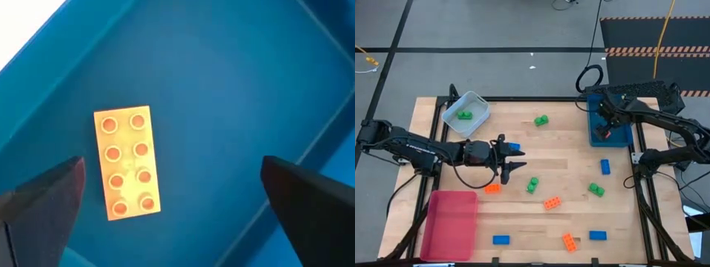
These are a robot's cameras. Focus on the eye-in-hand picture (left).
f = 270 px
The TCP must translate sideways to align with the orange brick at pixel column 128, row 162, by 2.2 centimeters to the left.
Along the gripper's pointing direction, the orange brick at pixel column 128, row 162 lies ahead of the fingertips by 3.5 centimeters.
